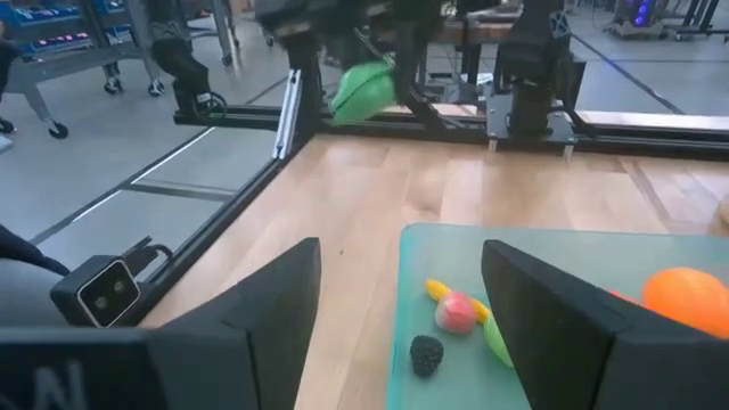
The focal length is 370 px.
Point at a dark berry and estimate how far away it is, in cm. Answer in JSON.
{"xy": [426, 347], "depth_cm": 25.8}
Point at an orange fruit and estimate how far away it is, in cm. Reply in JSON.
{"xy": [685, 294], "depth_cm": 25.3}
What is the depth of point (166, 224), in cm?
187.8
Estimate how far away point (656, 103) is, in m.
2.873
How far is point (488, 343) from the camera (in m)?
0.282
